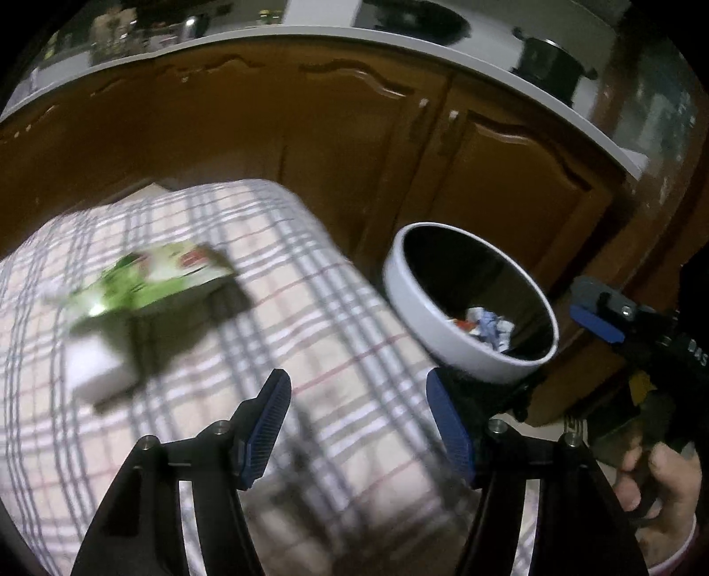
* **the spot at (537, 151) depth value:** 39 centimetres.
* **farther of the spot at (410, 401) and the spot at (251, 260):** The spot at (251, 260).
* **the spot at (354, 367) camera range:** 17 centimetres.
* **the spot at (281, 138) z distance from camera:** 64 centimetres.
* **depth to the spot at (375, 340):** 19 centimetres.
